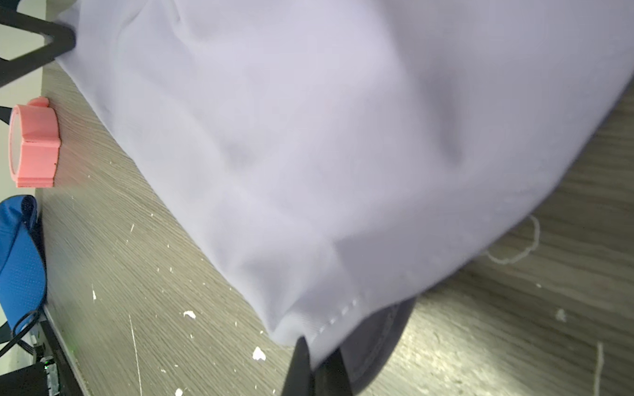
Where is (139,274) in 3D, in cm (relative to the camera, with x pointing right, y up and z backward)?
(-15.7, -6.2, -28.7)

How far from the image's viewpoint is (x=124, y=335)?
30.9 cm

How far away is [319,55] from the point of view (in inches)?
4.20

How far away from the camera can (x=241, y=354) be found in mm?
198

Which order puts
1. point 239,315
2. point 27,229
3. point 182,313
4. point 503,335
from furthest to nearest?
point 27,229 → point 182,313 → point 239,315 → point 503,335

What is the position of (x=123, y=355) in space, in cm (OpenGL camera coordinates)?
(-18.4, -13.9, -31.3)

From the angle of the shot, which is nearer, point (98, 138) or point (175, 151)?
point (175, 151)

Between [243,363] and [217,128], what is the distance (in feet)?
0.430

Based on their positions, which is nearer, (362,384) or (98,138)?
(362,384)

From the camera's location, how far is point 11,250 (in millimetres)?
494

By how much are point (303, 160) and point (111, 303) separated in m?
0.313

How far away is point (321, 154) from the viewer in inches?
4.58

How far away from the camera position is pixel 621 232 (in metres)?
0.088

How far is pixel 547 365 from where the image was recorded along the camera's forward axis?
3.98 inches

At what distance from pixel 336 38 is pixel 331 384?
93mm

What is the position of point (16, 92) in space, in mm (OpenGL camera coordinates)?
(-527, 176, -545)

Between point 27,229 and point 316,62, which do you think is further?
point 27,229

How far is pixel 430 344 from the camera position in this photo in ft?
0.408

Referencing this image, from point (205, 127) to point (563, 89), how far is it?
0.529ft

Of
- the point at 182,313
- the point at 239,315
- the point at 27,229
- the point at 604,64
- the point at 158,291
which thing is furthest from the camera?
the point at 27,229

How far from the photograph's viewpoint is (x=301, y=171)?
0.408 ft

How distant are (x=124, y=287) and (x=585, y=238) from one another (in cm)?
34.3

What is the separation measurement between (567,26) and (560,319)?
0.263 feet
